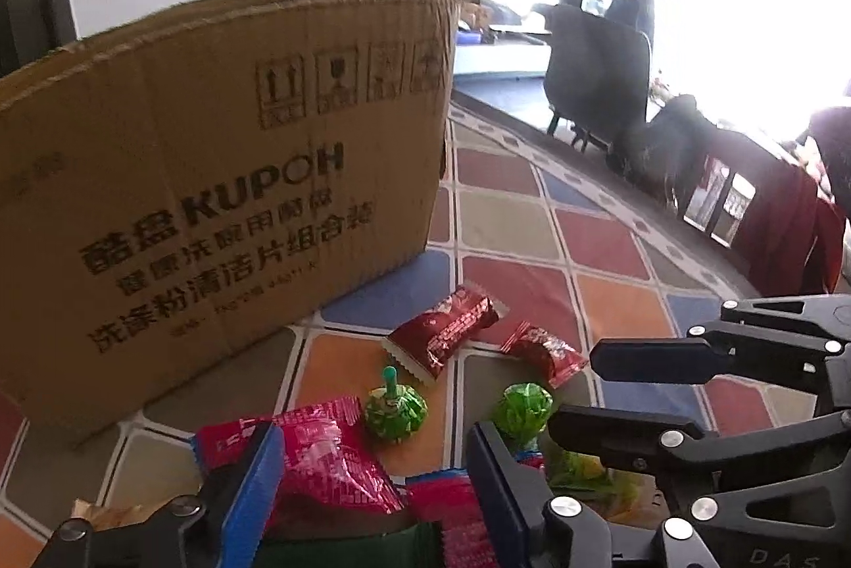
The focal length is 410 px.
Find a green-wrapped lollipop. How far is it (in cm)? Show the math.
Pixel: (395, 411)
Endpoints: (369, 428), (412, 388)
Span in the image = √((412 - 369)² + (428 - 388)²) = 59 px
Real span ≈ 2.4 cm
Depth = focal length · real span / span in the image = 410 · 2.4 / 59 = 16.7 cm
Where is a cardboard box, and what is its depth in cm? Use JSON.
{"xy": [168, 188], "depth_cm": 11.0}
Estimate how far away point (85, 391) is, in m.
0.138
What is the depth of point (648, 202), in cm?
29.7
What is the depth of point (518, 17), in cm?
235.3
